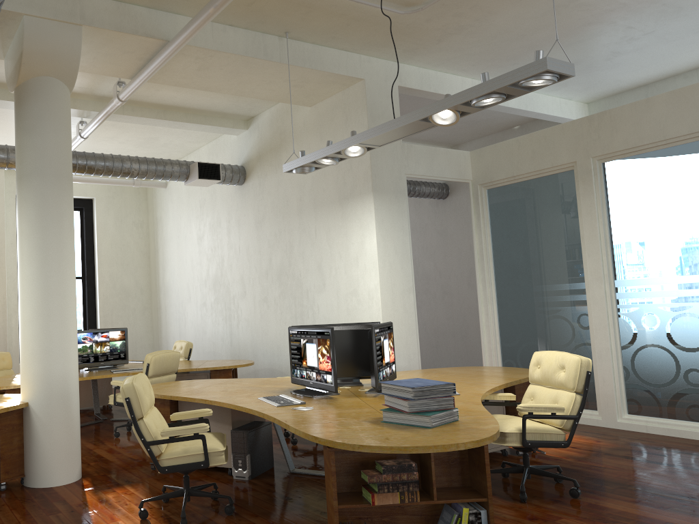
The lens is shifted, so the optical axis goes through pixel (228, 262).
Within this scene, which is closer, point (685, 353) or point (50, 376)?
point (50, 376)

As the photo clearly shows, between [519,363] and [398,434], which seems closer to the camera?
[398,434]

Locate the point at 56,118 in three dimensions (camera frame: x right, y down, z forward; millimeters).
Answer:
(-1598, -1339, 5639)

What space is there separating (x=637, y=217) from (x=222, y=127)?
5.55m

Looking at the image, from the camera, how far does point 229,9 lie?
19.7 feet

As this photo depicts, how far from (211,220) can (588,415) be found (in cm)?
628

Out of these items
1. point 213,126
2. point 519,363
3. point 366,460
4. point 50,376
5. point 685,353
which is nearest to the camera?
point 366,460

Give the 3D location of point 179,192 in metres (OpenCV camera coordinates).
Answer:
(-0.96, -1.35, 11.78)

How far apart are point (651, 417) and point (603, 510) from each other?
283 cm

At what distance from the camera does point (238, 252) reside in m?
9.82

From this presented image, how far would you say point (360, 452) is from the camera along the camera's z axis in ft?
11.6

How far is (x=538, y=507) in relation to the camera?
4169 mm

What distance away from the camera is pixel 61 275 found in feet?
18.1

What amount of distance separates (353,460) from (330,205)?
185 inches

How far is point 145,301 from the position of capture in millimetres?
12960

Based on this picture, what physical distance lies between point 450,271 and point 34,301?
891 cm

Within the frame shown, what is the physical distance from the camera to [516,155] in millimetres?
7462

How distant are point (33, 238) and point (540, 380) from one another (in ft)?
14.5

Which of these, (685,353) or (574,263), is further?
(574,263)

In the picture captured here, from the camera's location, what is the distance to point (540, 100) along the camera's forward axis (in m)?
8.96

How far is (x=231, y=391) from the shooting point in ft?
17.7

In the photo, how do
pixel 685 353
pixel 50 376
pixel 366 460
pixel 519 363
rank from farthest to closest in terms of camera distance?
pixel 519 363 > pixel 685 353 > pixel 50 376 > pixel 366 460

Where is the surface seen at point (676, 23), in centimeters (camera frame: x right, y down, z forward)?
(505, -269, 683)
